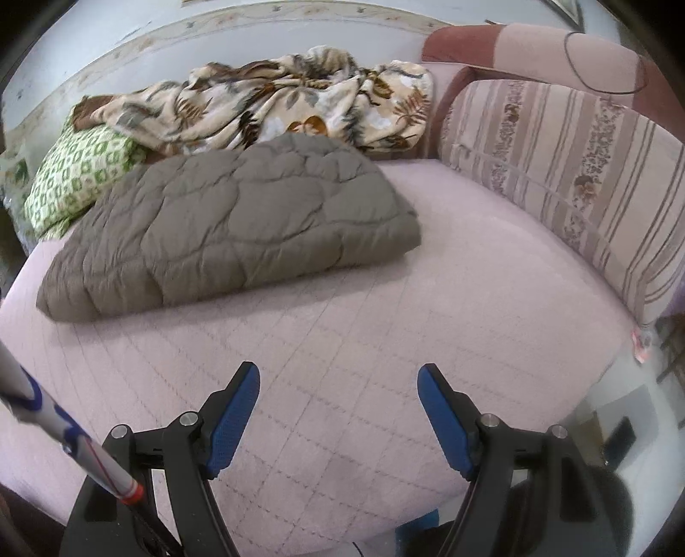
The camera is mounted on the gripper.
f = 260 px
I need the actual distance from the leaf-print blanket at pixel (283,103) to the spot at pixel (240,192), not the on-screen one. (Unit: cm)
around 47.3 centimeters
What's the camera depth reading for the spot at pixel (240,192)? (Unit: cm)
around 26.4 centimeters
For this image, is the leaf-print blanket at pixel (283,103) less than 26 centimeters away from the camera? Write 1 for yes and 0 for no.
0
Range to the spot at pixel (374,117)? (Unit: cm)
around 59.5 centimeters
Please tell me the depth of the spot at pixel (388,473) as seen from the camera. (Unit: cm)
around 15.6 centimeters
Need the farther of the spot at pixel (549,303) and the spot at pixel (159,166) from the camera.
the spot at pixel (159,166)
